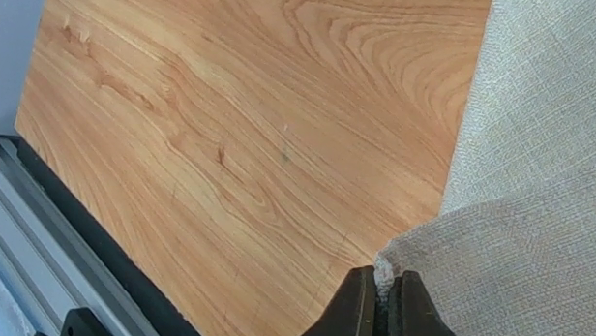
(1) For my depth test, please say which of point (409, 222) and point (149, 190) is the farther object.
Solution: Point (149, 190).
(2) For my depth test, please say which of point (200, 65) and point (326, 56) is the farther object.
Solution: Point (200, 65).
(3) For my depth test, please say which of point (270, 141) and point (422, 181) is the farther object.
Solution: Point (270, 141).
(4) How far away does point (228, 219) sit from the point where this was shot?
Solution: 31.4 centimetres.
(5) Give the 3D distance separating point (409, 222) and point (200, 65).
Solution: 15.2 centimetres.
(6) Determine the distance from point (149, 190) to point (326, 56).
Solution: 14.3 centimetres.
